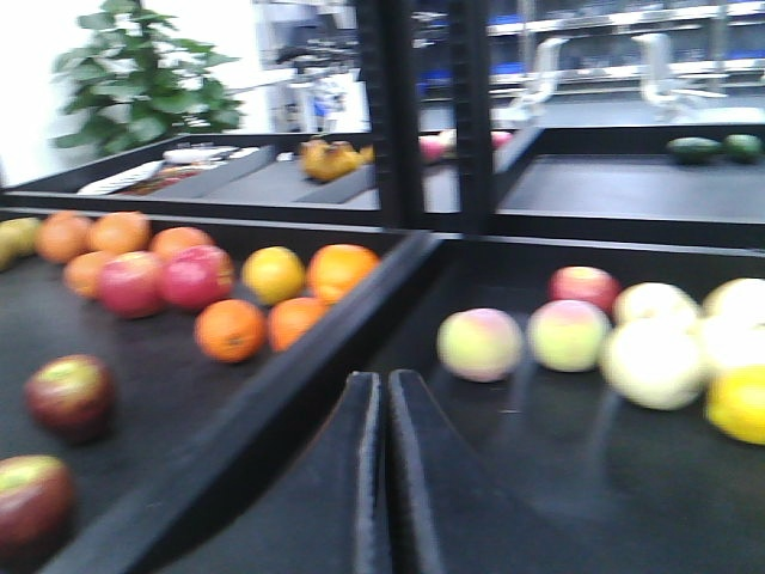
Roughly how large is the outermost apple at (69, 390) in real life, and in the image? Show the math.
True size ≈ 8.4 cm
Edge pixels: (61, 358), (82, 441)
Size in the image = sqrt((82 - 61)^2 + (441 - 358)^2) = 86 px
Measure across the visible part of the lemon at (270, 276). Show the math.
True size ≈ 7.9 cm
Edge pixels: (254, 292), (295, 254)
Size in the image = sqrt((295 - 254)^2 + (292 - 254)^2) = 56 px
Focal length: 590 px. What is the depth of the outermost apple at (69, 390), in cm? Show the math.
Distance from the camera = focal length * true size / size in the image = 590 * 8.4 / 86 = 57.6 cm
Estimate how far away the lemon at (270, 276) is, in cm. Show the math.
Distance from the camera = focal length * true size / size in the image = 590 * 7.9 / 56 = 83.2 cm
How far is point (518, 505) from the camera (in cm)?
7.3
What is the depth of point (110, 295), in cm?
82.2
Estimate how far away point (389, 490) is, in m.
0.116
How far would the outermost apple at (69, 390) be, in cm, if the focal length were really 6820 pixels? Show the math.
Distance from the camera = focal length * true size / size in the image = 6820 * 8.4 / 86 = 666.1 cm
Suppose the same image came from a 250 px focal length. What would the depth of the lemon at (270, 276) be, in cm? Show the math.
Distance from the camera = focal length * true size / size in the image = 250 * 7.9 / 56 = 35.3 cm
